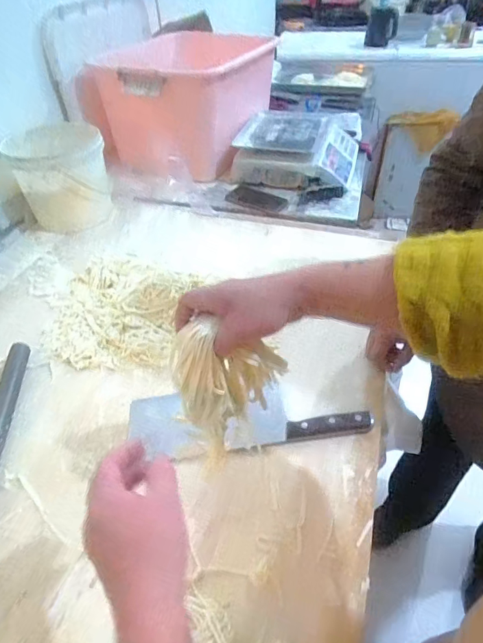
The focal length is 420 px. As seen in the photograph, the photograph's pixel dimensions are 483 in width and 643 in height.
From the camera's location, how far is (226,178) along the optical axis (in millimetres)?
1281

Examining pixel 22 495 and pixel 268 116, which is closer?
pixel 22 495

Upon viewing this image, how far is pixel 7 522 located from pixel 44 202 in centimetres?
74.5

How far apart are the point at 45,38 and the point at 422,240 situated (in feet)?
3.879

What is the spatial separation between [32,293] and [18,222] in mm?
348

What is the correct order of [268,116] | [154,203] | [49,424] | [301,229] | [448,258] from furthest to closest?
[268,116], [154,203], [301,229], [49,424], [448,258]

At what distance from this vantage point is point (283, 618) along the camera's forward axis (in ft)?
1.453

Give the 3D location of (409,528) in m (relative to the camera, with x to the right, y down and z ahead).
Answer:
(0.483, 0.595, 1.206)

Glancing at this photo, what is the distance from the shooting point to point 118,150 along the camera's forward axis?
132.6 cm

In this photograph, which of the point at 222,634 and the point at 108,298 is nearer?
the point at 222,634

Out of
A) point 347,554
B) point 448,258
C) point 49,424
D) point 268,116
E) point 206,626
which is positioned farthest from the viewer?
point 268,116

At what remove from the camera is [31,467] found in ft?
1.876

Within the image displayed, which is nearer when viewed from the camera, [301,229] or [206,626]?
[206,626]

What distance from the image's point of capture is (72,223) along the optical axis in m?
1.052

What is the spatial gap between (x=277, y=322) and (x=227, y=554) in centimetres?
29.7

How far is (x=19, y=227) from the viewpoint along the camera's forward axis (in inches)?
42.64

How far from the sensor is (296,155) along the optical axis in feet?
4.091

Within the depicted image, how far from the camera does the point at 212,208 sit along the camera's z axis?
117.5cm

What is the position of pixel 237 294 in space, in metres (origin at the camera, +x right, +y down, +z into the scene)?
(-0.004, -0.024, 0.374)

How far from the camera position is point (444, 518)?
1.212 metres

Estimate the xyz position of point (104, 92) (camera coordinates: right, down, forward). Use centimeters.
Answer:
(-38.7, -64.7, 118.4)

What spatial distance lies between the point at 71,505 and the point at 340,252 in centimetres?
80.7

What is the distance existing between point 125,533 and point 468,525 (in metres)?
1.237
